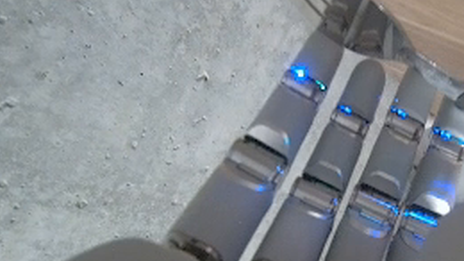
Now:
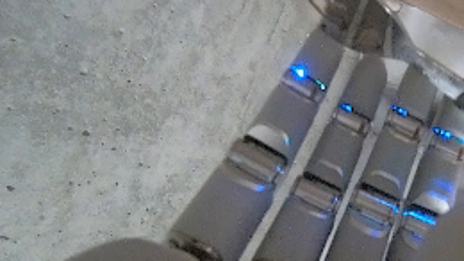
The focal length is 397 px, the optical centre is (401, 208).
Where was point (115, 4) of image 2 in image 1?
[206, 148]
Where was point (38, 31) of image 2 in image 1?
[148, 175]
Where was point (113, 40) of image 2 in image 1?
[201, 174]
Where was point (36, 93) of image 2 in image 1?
[138, 221]
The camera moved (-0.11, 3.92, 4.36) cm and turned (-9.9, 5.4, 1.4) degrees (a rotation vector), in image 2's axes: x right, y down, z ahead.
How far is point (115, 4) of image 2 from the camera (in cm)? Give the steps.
Match in image 1: (206, 148)
Lens distortion: small, but non-square pixels can throw off triangulation
Depth: about 34.1 cm
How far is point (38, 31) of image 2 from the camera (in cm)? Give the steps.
Match in image 1: (148, 175)
Lens distortion: small, but non-square pixels can throw off triangulation
Depth: about 30.2 cm
